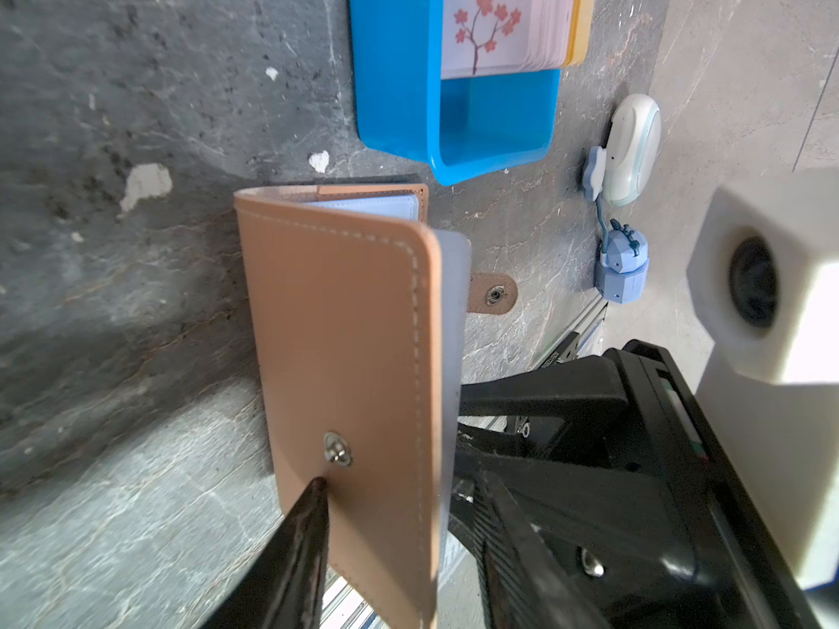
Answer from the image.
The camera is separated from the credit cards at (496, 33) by 10.2 cm.
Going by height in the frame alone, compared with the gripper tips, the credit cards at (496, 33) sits higher.
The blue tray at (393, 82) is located 11.1 cm from the end effector's fingertips.
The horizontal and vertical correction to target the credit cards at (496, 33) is 2.7 cm right and 10.7 cm up.
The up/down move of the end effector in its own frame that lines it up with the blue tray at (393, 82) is 9.5 cm up.
